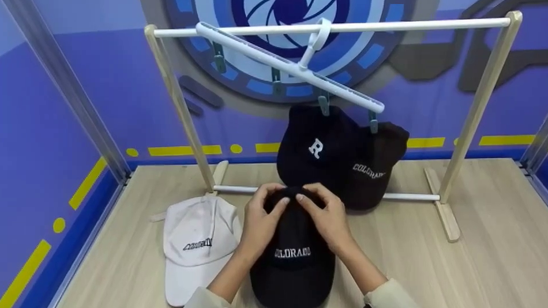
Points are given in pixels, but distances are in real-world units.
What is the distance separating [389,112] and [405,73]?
0.375ft

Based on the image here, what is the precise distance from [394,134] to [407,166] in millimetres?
271

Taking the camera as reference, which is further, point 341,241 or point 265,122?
point 265,122

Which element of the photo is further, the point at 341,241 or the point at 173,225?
the point at 173,225

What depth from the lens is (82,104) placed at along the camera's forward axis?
799mm

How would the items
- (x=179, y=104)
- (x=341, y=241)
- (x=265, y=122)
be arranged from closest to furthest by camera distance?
(x=341, y=241) < (x=179, y=104) < (x=265, y=122)

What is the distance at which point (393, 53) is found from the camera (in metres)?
0.677

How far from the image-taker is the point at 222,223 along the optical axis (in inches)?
28.14

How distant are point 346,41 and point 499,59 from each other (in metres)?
0.296

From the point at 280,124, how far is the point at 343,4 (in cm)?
34.7

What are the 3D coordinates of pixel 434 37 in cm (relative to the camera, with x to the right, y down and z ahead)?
(35.3, -25.7, 64.4)

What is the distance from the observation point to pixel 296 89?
0.763m

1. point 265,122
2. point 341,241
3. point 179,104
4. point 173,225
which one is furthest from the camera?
point 265,122

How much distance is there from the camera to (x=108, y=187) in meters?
0.942

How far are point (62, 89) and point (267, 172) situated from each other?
0.552 metres

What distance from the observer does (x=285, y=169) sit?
0.726 metres

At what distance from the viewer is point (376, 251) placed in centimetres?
68.6

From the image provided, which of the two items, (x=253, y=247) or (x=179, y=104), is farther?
(x=179, y=104)

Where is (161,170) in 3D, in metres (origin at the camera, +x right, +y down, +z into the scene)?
(-0.338, 0.049, 0.947)

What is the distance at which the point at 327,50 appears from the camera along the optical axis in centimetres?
67.6

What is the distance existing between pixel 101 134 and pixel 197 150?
0.327 m

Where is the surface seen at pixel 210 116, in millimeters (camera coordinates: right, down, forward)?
(-170, -101, 831)

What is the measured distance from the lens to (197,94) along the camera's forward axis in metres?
0.782
